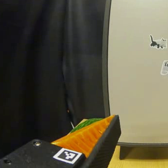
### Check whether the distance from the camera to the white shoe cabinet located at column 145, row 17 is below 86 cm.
Yes

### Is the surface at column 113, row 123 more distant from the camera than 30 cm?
No

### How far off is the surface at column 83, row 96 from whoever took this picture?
98.4 cm

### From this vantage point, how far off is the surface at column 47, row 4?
74.4 cm

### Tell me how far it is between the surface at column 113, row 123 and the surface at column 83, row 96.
83.7 cm

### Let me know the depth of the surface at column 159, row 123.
43.9 cm

